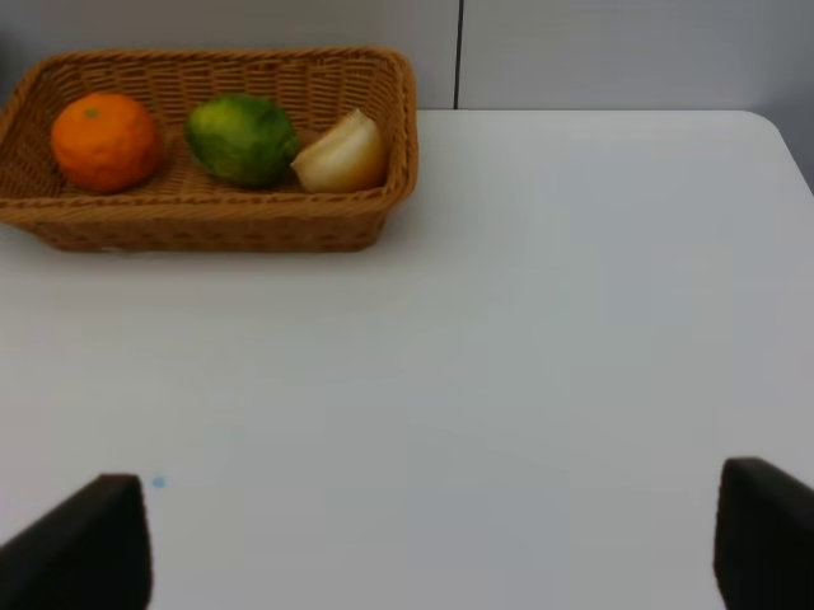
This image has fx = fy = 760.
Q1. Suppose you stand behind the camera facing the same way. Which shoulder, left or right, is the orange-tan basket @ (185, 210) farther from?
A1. right

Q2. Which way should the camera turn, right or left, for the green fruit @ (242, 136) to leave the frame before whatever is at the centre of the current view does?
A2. right

